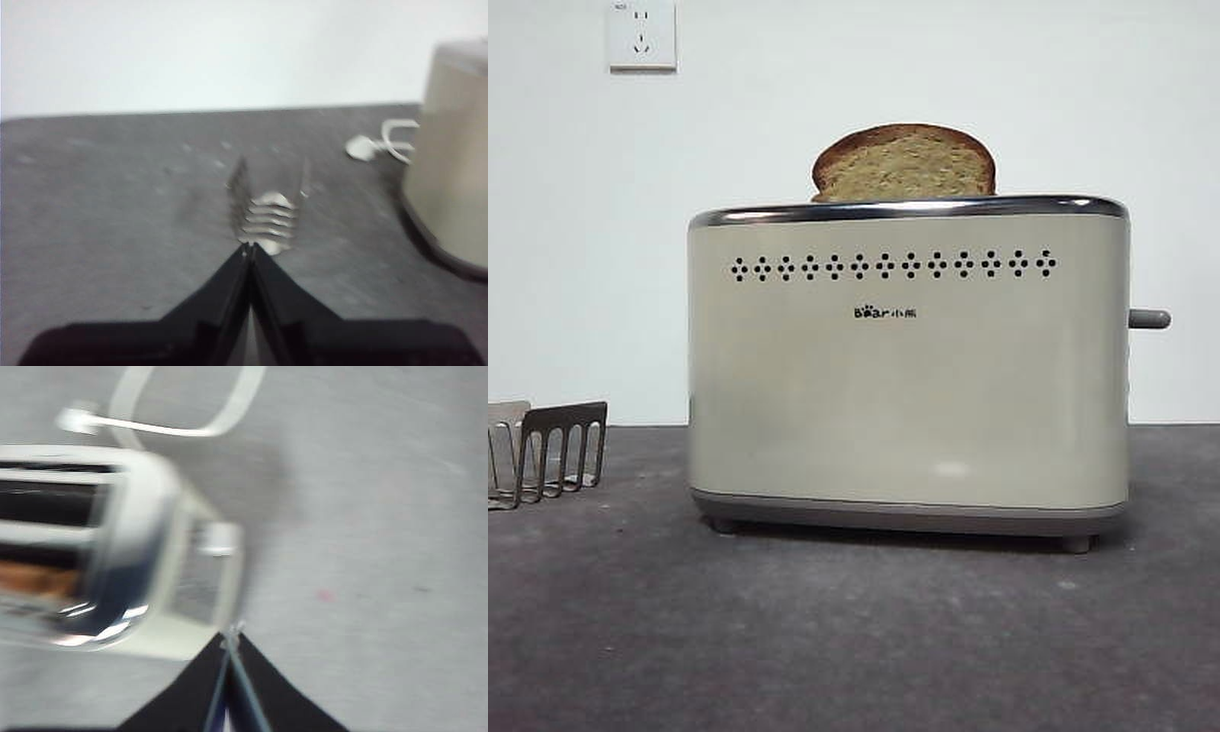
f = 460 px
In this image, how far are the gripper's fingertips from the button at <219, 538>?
23.3 centimeters

